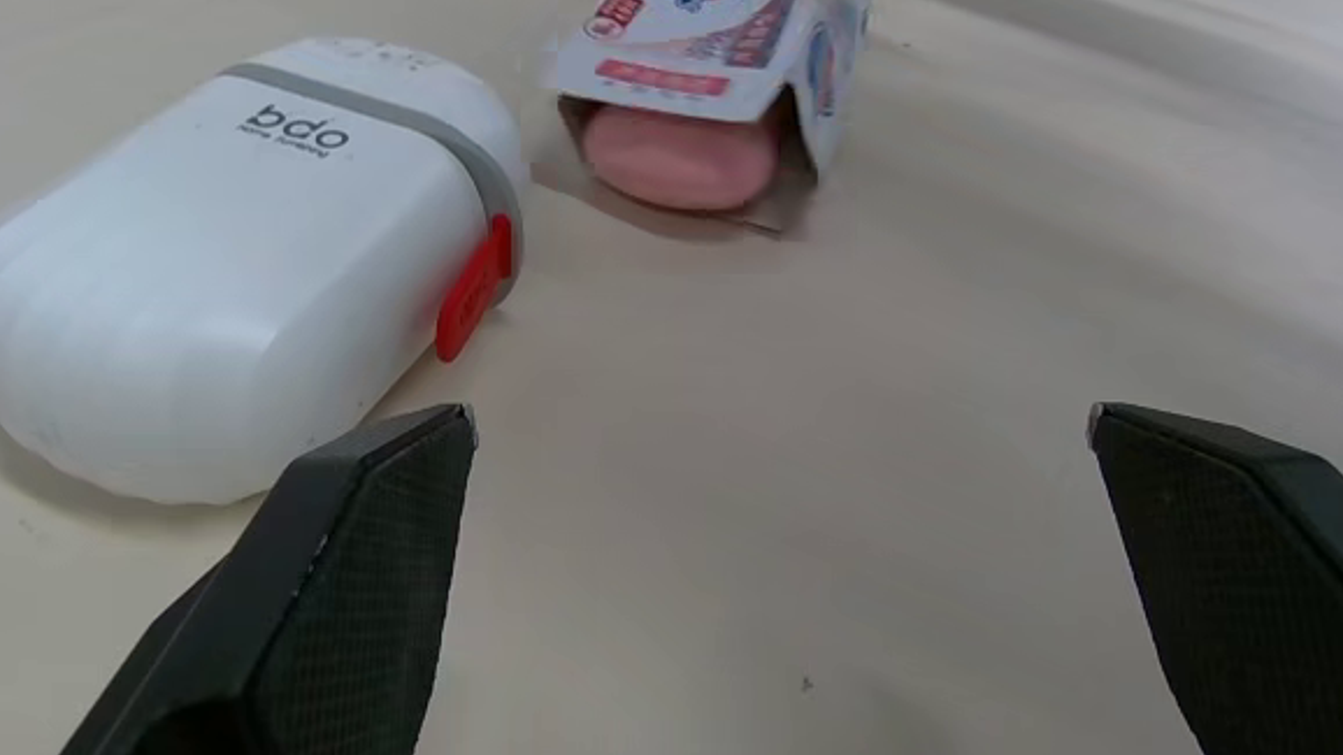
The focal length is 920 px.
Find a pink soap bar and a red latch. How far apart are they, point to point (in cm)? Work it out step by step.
Pink soap bar: pixel (663, 159), depth ≈ 22.4 cm
Red latch: pixel (486, 268), depth ≈ 17.7 cm
Gap in the image plane ≈ 4.5 cm
Depth gap = 22.4 - 17.7 = 4.7 cm
Total distance = √(gap in the image plane² + depth gap²) = √(4.5² + 4.7²) = 6.5 cm
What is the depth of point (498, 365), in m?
0.176
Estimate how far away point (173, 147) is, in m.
0.159
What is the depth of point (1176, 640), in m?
0.085
